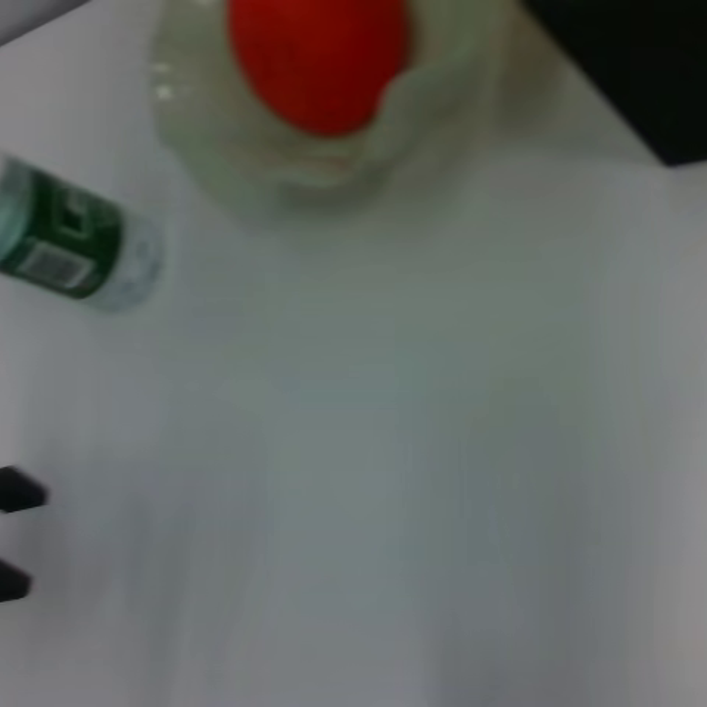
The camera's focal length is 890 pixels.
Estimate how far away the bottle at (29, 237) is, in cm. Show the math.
Physical size ≈ 5.4 cm
Edge pixels: (16, 278), (50, 176)
Size in the image = √((50 − 16)² + (278 − 176)²) = 108 px
Depth = focal length × physical size ÷ size in the image = 890 × 5.4 ÷ 108 = 44.5 cm
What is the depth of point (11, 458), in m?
0.543
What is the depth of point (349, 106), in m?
0.407
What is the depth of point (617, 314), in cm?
32.6
